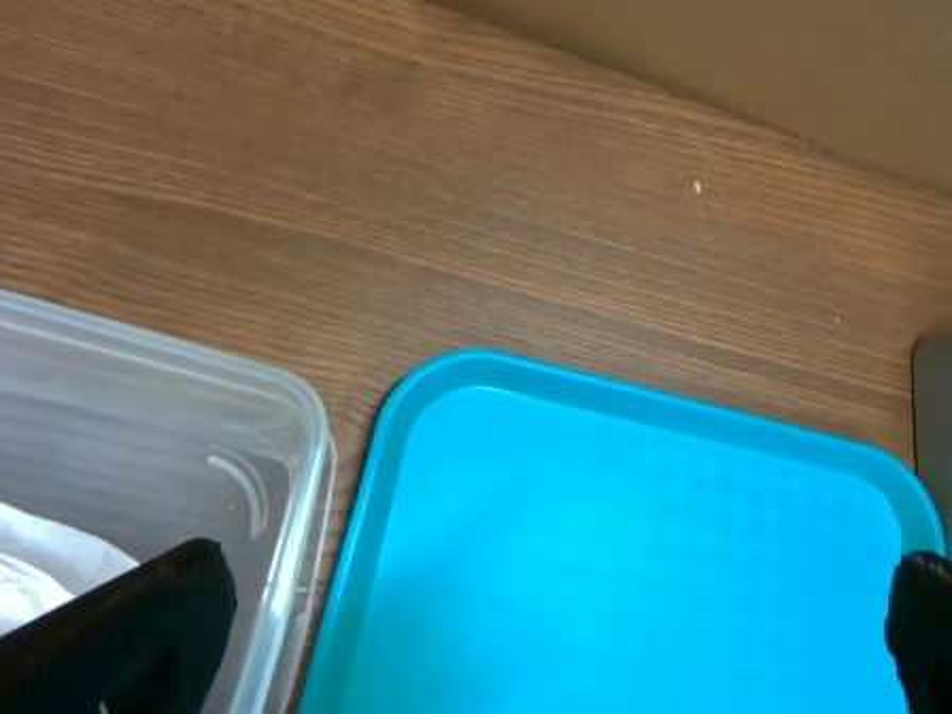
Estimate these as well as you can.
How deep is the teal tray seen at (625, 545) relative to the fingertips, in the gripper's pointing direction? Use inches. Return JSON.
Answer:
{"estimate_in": 7.2}
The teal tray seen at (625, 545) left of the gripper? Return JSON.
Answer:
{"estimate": false}
